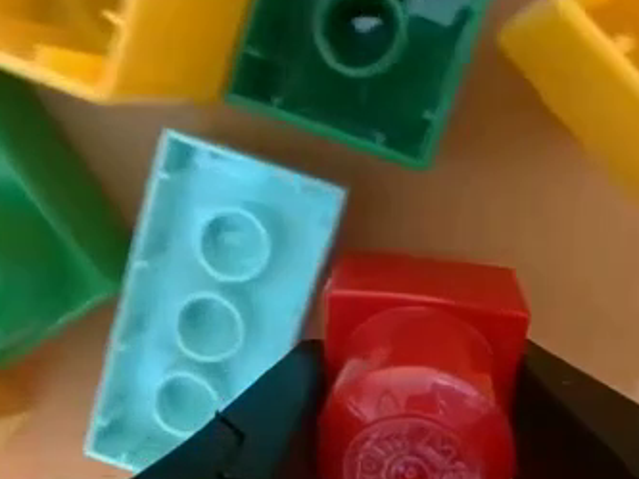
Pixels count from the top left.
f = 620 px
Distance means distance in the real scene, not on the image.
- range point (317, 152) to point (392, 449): 58 millimetres.
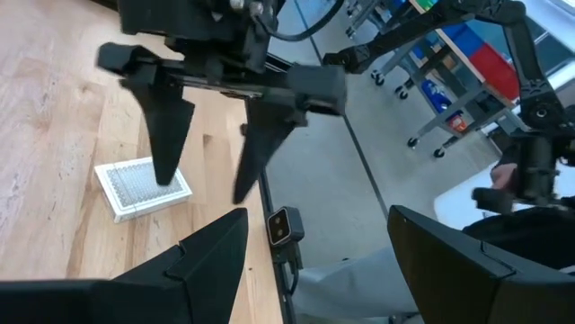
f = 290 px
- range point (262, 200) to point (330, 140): 2075 millimetres.
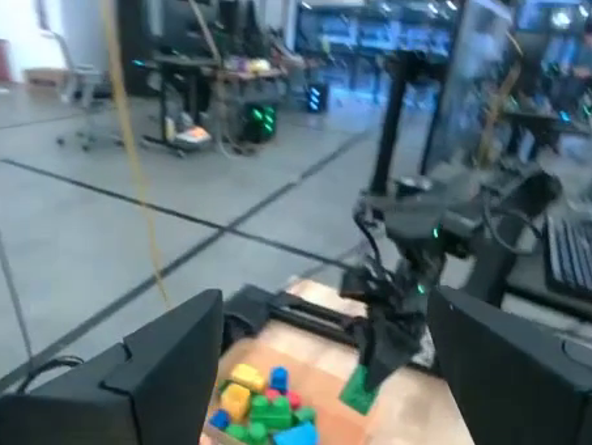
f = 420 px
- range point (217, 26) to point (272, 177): 1710 millimetres.
